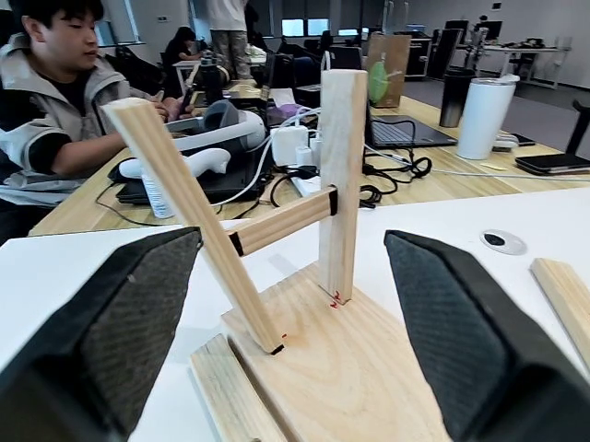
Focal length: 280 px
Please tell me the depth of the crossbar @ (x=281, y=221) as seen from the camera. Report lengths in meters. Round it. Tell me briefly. Seen from the camera, the crossbar @ (x=281, y=221) lies at a depth of 0.23 meters.
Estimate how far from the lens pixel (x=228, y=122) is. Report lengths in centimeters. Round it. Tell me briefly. The distance between the lens and pixel (x=228, y=122) is 60 centimeters.
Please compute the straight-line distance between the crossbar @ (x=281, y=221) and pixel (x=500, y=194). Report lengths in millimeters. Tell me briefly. Measured in 3D, the distance from the crossbar @ (x=281, y=221) to pixel (x=500, y=194) is 515 millimeters.
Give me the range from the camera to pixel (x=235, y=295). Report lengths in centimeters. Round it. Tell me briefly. Seen from the camera, pixel (x=235, y=295) lies at a depth of 19 centimeters.
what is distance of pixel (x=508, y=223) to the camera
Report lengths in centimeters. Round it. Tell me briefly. The distance from the camera to pixel (x=508, y=223) is 45 centimeters.
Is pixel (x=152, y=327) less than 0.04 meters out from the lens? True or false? false
